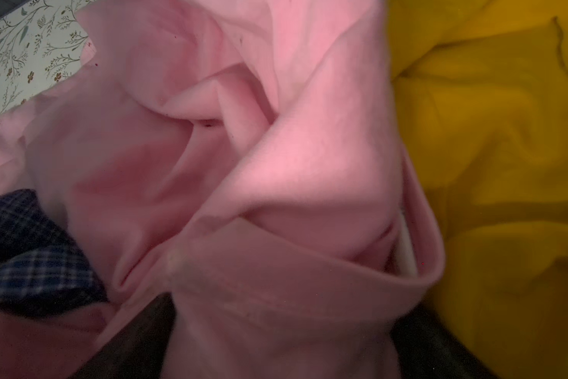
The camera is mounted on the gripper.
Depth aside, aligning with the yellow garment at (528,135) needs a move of 8.3cm right and 5.5cm up.
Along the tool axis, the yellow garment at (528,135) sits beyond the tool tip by 1.8cm.
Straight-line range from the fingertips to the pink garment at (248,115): 7.6cm.
